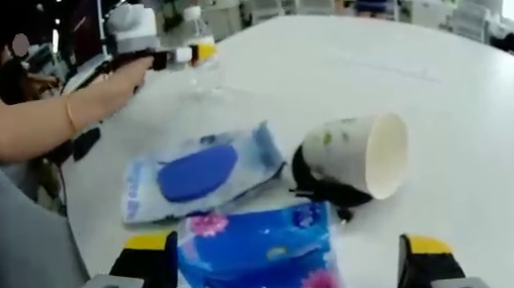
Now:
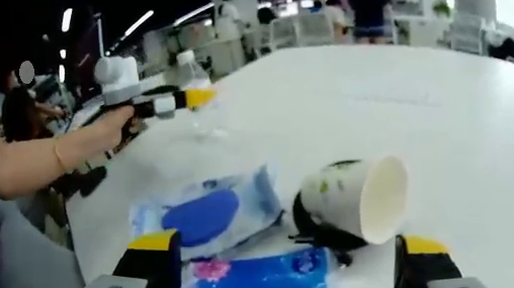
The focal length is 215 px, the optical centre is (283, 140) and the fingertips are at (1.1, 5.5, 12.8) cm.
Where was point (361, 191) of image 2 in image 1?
[366, 143]
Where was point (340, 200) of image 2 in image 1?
[344, 151]
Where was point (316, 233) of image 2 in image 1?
[315, 189]
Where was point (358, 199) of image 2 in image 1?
[364, 150]
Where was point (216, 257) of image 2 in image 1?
[213, 211]
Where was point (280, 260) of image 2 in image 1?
[280, 213]
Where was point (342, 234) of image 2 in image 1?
[343, 189]
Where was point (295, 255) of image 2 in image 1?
[296, 208]
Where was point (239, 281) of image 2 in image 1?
[237, 235]
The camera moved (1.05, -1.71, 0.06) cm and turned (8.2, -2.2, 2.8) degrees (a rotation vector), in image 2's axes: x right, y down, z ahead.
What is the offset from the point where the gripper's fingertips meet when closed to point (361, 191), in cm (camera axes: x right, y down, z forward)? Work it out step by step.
In image 1: (366, 143)
Lens distortion: too large to triangulate
Depth ~ 13.6 cm
Right of the camera ~ 5.3 cm
Down from the camera ~ 3.4 cm
From the fingertips = (right, down, depth) - fingertips = (5.3, 3.4, 13.6) - (1.1, 5.5, 12.8) = (4.2, -2.1, 0.8) cm
Is that point where the fingertips would close? no
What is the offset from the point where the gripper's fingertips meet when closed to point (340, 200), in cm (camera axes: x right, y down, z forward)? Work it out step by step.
In image 1: (344, 151)
Lens distortion: too large to triangulate
Depth ~ 15.0 cm
Right of the camera ~ 4.2 cm
Down from the camera ~ 4.4 cm
From the fingertips = (right, down, depth) - fingertips = (4.2, 4.4, 15.0) - (1.1, 5.5, 12.8) = (3.1, -1.1, 2.2) cm
Is that point where the fingertips would close? no
